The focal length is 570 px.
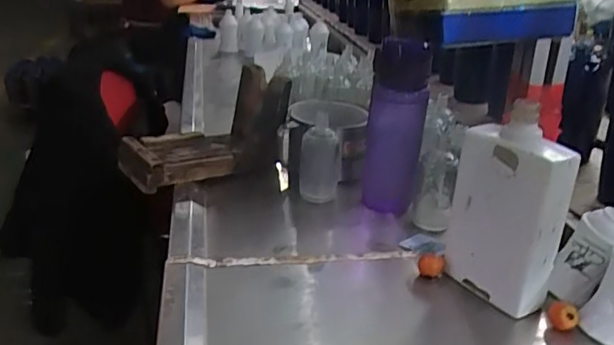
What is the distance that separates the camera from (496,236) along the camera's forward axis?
57.5cm

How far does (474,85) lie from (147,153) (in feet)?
2.299

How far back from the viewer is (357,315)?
2.170 ft

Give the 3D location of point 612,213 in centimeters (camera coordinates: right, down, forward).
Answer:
(31.2, 4.2, 57.9)

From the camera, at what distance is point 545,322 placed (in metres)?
0.575

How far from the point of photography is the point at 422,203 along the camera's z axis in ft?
2.525

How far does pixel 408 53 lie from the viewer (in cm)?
70.3

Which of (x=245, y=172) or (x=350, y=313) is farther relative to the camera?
(x=245, y=172)

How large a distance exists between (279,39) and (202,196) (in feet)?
3.738

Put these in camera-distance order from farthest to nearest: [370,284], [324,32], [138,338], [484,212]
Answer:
[324,32]
[138,338]
[370,284]
[484,212]

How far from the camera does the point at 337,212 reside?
79.5cm

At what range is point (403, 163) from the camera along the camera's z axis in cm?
78.3

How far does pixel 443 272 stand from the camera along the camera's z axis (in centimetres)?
63.7

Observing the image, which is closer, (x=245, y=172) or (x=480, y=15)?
(x=480, y=15)

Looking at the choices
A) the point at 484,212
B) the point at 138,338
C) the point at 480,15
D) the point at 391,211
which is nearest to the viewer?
the point at 480,15

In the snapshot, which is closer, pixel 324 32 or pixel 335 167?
pixel 335 167

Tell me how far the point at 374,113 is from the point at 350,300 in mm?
254

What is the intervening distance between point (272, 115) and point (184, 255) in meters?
0.334

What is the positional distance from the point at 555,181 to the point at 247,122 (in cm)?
53.3

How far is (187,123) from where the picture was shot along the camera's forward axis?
3.719ft

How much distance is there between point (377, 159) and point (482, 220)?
24.1 centimetres

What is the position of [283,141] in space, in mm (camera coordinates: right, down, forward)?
(-35, -45, 842)

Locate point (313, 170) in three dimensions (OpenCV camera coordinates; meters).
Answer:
(0.009, -0.002, 0.787)
